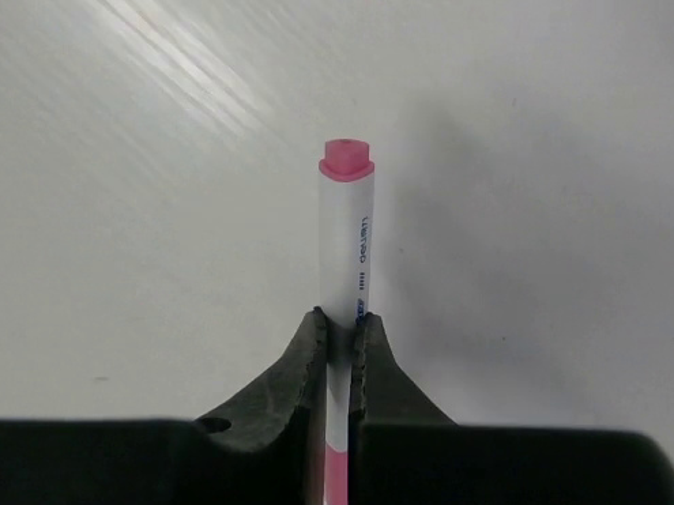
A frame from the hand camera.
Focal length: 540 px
[INFO] spatial distance the surface at (x=172, y=297) to the thin white pen seen at (x=357, y=234) (centimeters): 9.7
[INFO] camera range to the thin white pen seen at (x=357, y=234) (centimeters): 12.8
[INFO] closer to viewer the surface at (x=365, y=394) vs the surface at (x=172, y=297): surface at (x=365, y=394)
[INFO] distance camera to the surface at (x=357, y=396) (centimeters): 8.8
[INFO] distance camera to the surface at (x=421, y=154) (centimeters): 16.7
